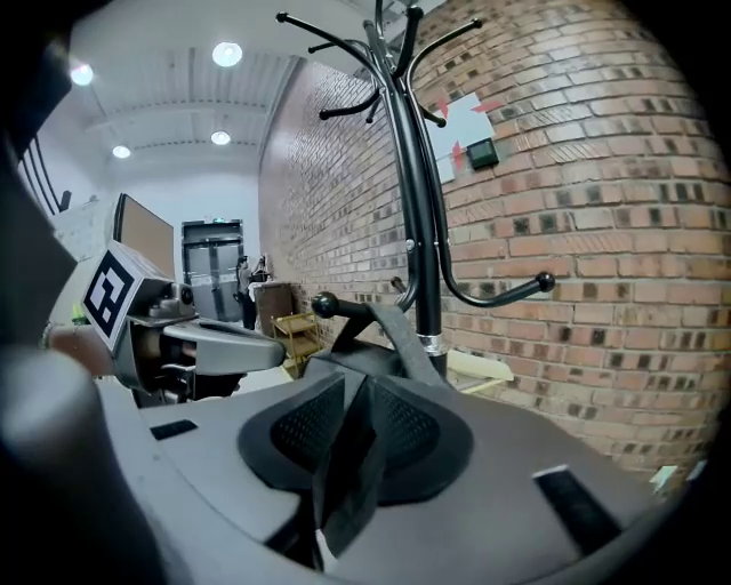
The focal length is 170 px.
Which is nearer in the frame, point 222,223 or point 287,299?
point 287,299

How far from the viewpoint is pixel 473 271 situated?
0.504 meters

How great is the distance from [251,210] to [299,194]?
3.801 m

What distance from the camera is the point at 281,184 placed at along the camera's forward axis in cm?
207.7

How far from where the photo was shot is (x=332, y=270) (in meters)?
1.198

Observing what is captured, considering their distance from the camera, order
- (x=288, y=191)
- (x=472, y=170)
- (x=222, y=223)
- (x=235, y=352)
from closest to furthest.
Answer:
(x=235, y=352) < (x=472, y=170) < (x=288, y=191) < (x=222, y=223)

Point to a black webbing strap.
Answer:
[344,480]

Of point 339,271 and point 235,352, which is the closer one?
point 235,352

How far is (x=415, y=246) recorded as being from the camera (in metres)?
0.188

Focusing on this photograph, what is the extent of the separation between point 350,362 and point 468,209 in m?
0.574

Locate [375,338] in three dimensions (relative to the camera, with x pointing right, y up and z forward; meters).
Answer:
(0.053, -0.262, 0.937)

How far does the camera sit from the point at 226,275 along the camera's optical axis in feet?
12.984

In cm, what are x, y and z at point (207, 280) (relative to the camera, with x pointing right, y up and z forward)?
(-424.9, 29.5, 368.7)

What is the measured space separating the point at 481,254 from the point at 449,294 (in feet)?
0.580

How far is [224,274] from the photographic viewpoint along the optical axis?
391.9 cm

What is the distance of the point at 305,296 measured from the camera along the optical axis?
67.96 inches

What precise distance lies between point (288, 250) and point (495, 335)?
2.170 m

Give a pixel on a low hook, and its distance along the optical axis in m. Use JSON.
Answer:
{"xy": [324, 303], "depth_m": 0.132}

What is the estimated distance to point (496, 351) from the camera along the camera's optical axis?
46.5 cm
